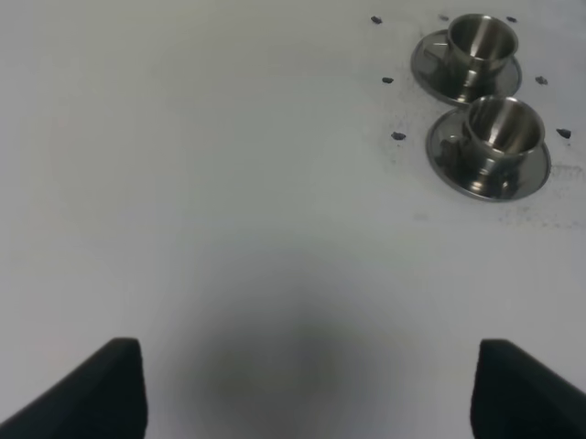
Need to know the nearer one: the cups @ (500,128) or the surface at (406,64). The cups @ (500,128)
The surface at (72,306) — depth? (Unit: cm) 34.7 centimetres
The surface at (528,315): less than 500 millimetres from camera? Yes
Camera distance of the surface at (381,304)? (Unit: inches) 14.3 inches
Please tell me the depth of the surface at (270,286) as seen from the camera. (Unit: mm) 364 millimetres
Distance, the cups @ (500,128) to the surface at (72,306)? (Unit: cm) 32.3 centimetres
